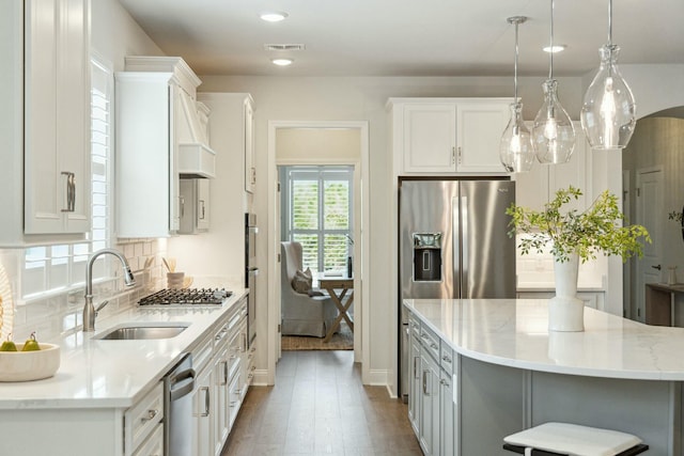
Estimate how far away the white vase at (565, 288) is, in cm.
350.0
